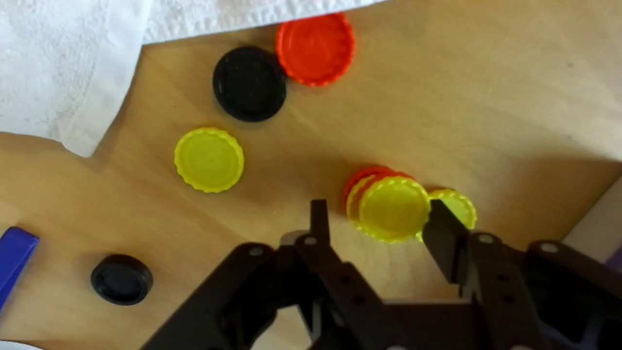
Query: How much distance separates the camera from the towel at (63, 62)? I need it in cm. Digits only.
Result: 14.3
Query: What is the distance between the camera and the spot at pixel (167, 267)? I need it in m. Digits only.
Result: 0.201
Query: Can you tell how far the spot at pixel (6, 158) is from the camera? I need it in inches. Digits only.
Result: 6.9
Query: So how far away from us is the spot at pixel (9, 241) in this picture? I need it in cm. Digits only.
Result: 18.9
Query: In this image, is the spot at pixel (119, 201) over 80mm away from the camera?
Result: Yes
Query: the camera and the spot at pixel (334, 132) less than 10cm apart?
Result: No
